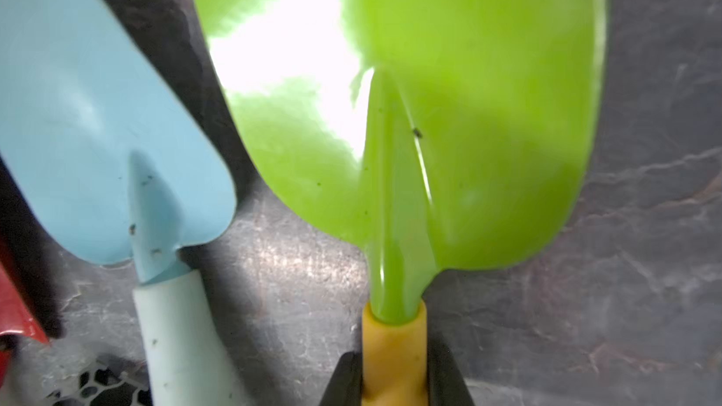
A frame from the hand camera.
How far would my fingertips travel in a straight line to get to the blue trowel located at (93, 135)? 118mm
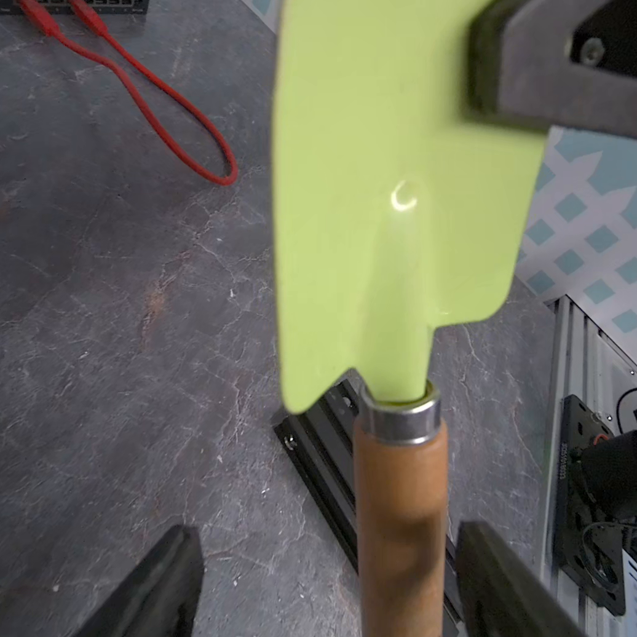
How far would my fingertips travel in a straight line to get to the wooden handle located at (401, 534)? 19mm
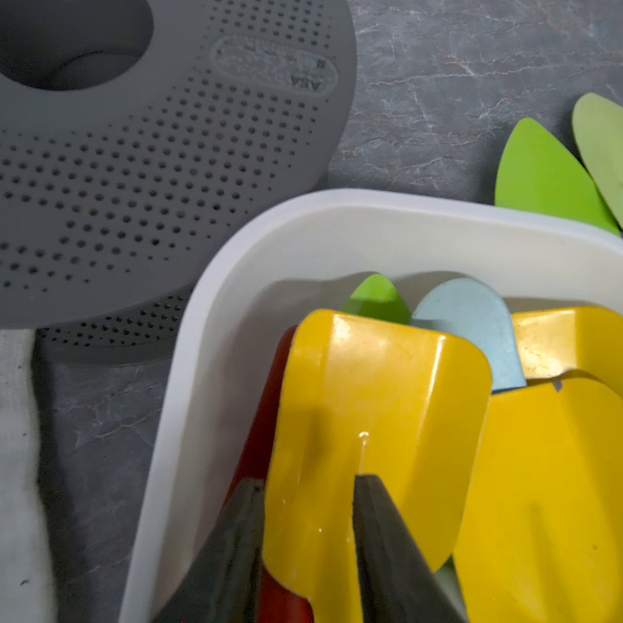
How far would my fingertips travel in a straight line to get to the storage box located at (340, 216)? 76mm
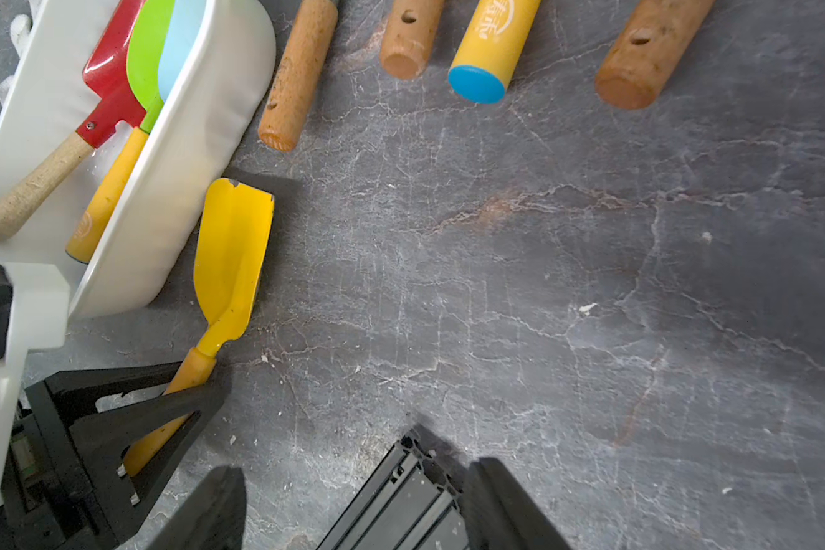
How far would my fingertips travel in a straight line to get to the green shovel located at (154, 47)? 302mm
